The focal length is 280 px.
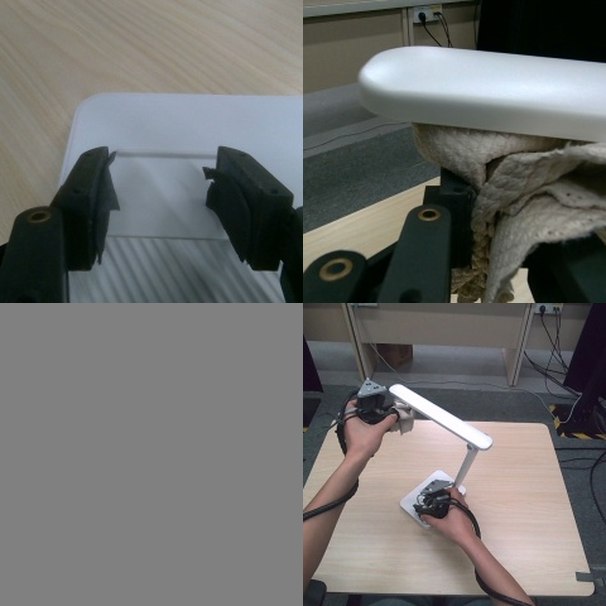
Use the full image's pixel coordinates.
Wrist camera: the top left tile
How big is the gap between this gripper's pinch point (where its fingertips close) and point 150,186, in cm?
2.1

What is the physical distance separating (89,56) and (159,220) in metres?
0.118

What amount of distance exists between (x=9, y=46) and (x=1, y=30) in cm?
2.0

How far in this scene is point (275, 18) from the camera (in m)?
0.204

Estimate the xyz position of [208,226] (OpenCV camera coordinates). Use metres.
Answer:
(0.024, 0.032, 0.117)

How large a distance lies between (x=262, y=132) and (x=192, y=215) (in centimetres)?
6.0

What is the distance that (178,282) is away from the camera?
0.109m

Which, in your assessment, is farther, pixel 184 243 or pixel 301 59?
pixel 301 59

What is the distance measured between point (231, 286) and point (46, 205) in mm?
87

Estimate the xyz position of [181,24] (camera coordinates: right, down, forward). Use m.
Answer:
(0.021, -0.091, 0.198)

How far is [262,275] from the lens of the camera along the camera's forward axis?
10.3cm

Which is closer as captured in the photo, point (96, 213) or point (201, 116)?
point (96, 213)

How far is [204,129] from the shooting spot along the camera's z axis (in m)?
0.147

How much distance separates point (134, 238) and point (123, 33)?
0.466ft

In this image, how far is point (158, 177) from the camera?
13.3 cm

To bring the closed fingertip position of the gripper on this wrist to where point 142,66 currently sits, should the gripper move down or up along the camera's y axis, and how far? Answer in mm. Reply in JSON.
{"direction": "up", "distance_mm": 61}

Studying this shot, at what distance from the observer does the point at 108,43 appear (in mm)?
186

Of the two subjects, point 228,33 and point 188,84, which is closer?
point 188,84

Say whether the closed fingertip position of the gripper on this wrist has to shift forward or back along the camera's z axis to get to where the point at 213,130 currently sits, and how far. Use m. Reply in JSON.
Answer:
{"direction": "forward", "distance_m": 0.034}

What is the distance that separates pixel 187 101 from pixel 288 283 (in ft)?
0.357

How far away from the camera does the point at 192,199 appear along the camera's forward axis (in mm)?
125

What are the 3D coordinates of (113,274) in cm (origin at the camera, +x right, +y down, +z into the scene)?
(-1.6, 5.0, 11.0)

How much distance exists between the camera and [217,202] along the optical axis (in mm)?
99

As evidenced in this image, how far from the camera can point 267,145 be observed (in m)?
0.142

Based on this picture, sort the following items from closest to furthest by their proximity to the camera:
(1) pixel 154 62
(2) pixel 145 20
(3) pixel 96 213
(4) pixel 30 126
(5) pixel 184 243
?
1. (3) pixel 96 213
2. (5) pixel 184 243
3. (4) pixel 30 126
4. (1) pixel 154 62
5. (2) pixel 145 20

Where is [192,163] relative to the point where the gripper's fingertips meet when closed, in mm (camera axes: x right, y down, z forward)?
(17, -1, 24)

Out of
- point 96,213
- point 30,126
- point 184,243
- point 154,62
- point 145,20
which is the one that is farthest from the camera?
point 145,20
